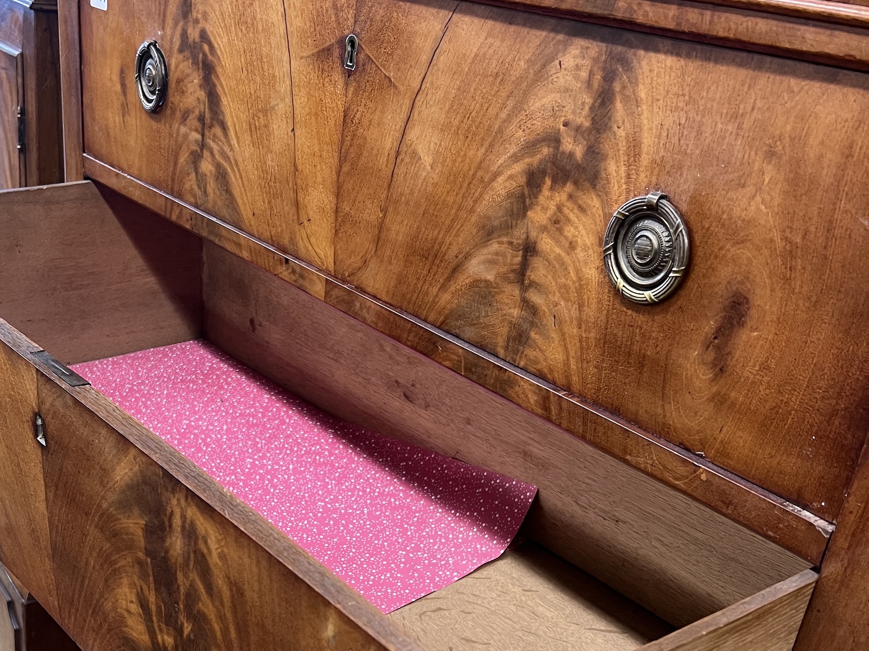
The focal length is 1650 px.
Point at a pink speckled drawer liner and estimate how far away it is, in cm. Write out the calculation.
Position in the image: (322, 470)
Edge pixels: (74, 367), (498, 556)
Span in pixels = sqrt((498 - 74)^2 + (556 - 367)^2) = 464 px
True span ≈ 43.1 cm
Depth = focal length * true span / span in pixels = 1650 * 43.1 / 464 = 153.3 cm
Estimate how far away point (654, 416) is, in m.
1.09
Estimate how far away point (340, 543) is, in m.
1.43
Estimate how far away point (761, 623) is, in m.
1.01
